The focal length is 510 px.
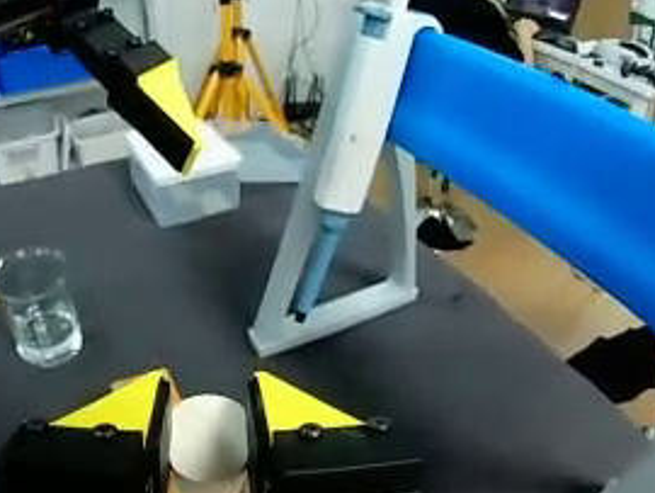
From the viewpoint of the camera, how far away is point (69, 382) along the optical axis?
363 millimetres

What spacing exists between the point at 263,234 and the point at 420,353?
0.724 ft

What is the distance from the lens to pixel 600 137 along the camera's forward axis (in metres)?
0.19

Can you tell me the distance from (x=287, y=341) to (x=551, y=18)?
1956 mm

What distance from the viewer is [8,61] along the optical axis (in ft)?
4.39

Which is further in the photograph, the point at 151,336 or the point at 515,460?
the point at 151,336

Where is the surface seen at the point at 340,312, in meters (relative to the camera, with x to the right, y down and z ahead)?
(0.013, 0.058, 0.452)

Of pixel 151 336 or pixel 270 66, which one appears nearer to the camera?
pixel 151 336

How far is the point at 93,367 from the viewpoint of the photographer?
0.38 metres

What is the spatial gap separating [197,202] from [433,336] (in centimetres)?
29.1

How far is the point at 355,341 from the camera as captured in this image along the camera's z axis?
1.449 feet

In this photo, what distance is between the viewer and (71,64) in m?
1.47

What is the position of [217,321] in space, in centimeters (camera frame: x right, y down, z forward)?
(-9.6, 6.7, 44.4)

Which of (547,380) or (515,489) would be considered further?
(547,380)

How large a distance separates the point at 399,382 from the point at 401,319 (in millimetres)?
75

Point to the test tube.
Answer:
[207,465]

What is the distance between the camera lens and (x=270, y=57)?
2.52m

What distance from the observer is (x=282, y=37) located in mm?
2500
